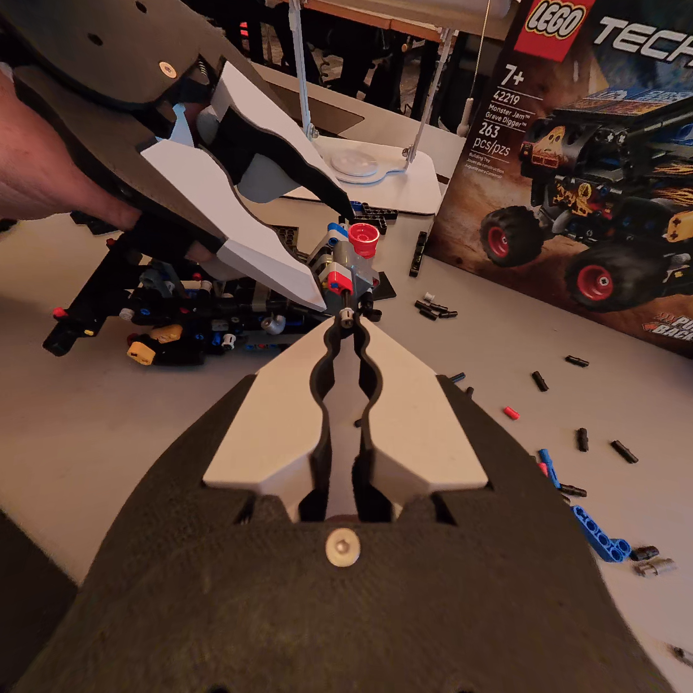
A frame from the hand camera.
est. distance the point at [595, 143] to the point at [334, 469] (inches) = 10.6
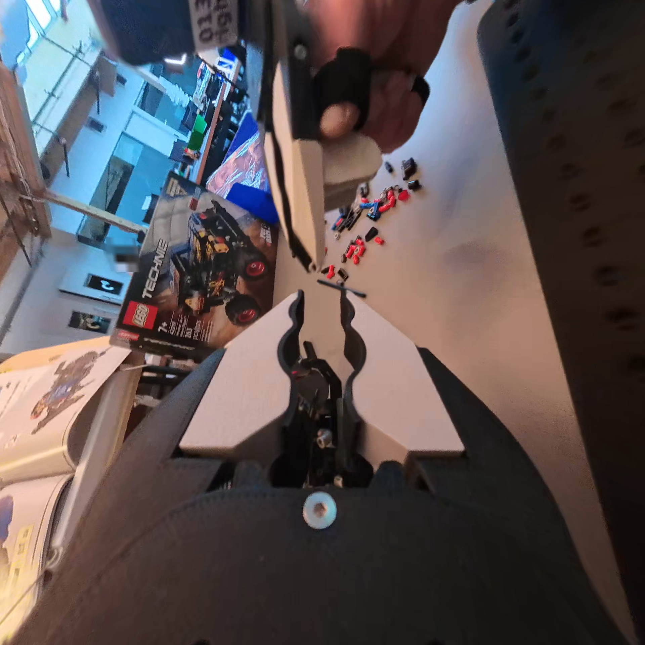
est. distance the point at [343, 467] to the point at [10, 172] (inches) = 295.9
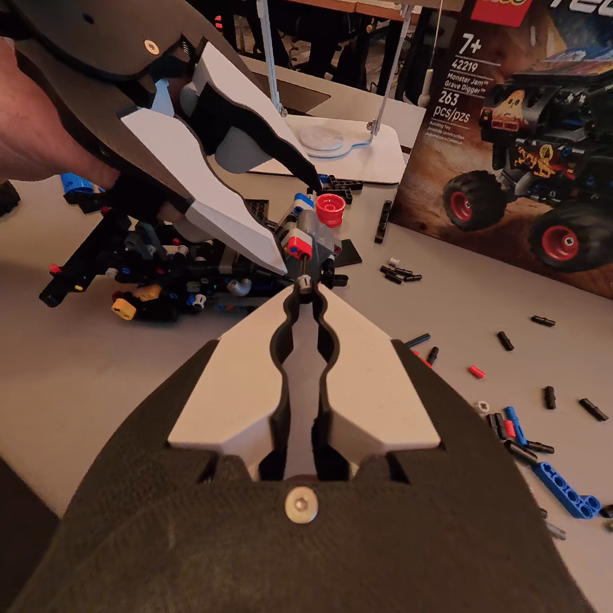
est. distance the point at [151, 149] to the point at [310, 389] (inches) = 6.4
